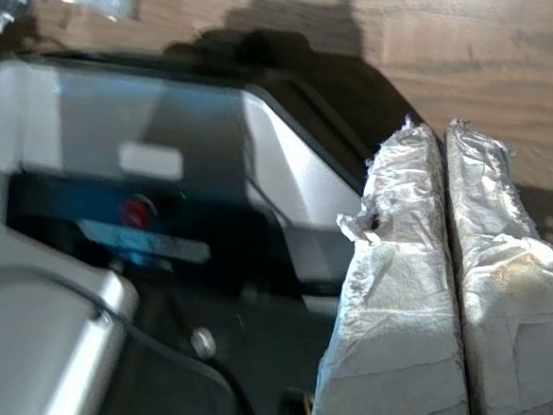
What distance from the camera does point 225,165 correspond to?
52.2cm

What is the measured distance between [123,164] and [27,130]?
0.10 metres

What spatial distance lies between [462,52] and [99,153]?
38.6 cm

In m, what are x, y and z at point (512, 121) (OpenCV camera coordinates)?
(0.267, -0.097, 0.655)

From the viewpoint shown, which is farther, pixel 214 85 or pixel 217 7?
pixel 217 7

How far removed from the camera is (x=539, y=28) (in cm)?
60.6

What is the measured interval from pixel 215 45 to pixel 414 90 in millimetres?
252

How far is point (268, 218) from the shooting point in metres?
0.53

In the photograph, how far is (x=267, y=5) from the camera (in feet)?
2.36

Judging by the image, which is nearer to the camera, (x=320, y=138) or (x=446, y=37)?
(x=320, y=138)

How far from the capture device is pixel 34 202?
0.63 meters

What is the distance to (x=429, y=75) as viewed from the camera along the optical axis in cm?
67.4

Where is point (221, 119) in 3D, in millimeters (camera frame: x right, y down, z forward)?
(-42, -71, 504)

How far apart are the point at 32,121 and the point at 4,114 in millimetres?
29

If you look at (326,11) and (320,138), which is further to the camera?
(326,11)

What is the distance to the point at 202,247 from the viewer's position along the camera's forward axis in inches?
22.63

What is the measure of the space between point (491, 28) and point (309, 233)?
31.3 centimetres

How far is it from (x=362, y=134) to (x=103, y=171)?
30.6 centimetres

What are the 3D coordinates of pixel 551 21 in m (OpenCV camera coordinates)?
(0.289, -0.197, 0.597)

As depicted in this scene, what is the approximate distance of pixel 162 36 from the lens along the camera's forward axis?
792 mm

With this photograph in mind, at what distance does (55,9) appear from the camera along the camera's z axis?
83.6cm
